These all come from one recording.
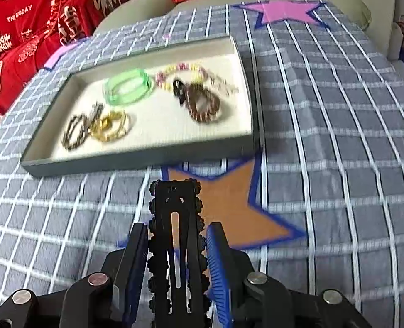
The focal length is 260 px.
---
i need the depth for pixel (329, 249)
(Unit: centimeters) 18.2 cm
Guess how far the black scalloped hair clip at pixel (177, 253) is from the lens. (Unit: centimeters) 12.1 cm
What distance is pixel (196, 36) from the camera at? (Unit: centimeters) 44.4 cm
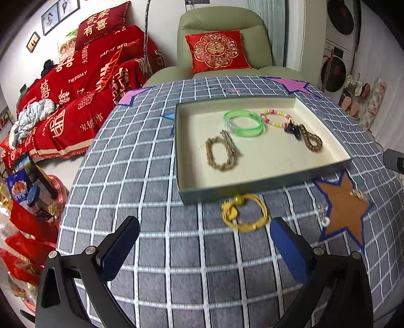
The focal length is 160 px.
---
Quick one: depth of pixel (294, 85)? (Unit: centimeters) 44.4 cm
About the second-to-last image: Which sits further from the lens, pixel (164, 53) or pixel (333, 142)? Pixel (164, 53)
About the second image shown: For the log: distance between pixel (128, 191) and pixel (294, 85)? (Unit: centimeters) 61.7 cm
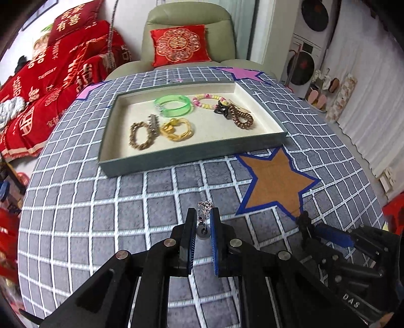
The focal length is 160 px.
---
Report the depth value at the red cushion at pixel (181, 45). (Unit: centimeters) 81.2 cm
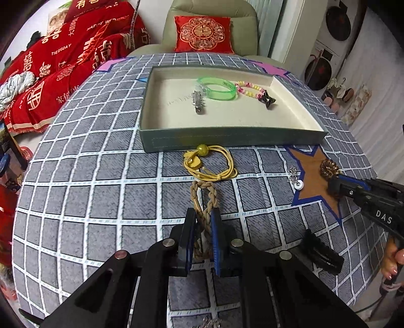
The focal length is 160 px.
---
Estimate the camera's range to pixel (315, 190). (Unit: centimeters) 17.4 cm
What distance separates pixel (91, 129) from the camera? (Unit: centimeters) 18.7 cm
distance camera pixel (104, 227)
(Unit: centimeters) 12.1 cm
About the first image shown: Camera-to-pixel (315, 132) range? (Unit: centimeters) 25.6 cm
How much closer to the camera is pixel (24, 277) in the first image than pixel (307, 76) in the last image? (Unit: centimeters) 93.4 cm
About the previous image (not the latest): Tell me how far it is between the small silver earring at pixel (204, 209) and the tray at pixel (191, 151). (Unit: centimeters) 9.2 cm
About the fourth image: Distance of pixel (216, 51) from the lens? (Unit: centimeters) 81.4 cm
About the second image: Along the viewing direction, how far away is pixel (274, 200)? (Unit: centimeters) 18.5 cm
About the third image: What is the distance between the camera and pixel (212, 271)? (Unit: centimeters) 13.8 cm
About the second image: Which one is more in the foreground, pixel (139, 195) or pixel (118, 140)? Pixel (139, 195)
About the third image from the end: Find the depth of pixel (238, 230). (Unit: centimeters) 16.7 cm
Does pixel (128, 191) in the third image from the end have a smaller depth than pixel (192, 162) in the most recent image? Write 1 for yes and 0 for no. 0
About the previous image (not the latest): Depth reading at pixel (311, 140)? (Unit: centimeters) 28.0 cm
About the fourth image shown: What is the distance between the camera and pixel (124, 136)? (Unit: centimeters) 18.5 cm
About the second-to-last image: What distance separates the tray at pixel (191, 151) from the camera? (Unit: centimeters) 20.1 cm
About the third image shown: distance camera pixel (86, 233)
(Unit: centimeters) 14.5 cm
